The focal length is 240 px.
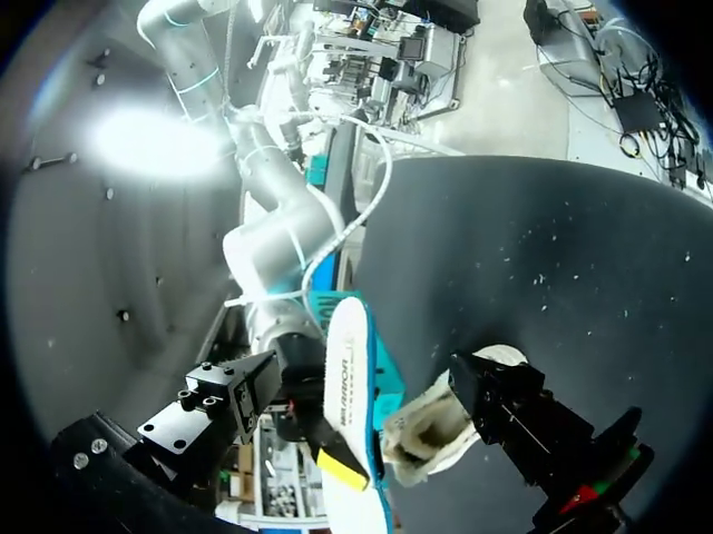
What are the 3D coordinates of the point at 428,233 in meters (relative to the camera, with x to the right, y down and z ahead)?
(0.100, -0.064, 0.353)

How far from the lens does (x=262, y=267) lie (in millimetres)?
290

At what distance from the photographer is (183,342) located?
8.876 ft

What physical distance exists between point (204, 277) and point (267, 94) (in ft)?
12.56

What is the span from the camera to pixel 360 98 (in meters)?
2.51

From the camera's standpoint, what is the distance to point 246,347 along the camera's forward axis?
12.807 feet

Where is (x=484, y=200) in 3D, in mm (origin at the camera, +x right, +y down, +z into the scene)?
(135, -83, 232)

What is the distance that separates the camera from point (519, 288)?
0.18m

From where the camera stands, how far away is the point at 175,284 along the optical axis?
115.70 inches

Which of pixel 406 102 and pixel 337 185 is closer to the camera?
pixel 337 185

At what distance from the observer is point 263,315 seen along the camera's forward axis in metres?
0.29

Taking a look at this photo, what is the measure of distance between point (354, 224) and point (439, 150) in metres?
1.21

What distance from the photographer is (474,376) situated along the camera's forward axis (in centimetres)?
8.0

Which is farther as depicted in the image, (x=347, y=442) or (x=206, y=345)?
(x=206, y=345)

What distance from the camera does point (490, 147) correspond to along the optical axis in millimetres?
1032

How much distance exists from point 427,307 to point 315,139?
5.38 meters

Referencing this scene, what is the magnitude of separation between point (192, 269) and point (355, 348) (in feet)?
15.03

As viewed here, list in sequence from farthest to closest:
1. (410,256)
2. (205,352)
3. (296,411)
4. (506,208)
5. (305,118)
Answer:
(205,352) → (305,118) → (410,256) → (506,208) → (296,411)

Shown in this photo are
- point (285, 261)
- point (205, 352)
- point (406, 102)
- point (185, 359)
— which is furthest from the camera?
point (205, 352)

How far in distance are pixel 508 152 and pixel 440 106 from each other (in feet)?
2.57

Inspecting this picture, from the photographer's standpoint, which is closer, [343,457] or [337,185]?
[343,457]

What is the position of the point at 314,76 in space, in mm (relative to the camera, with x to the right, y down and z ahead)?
(-792, -3188, 2712)

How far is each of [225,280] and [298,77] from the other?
488.3 centimetres
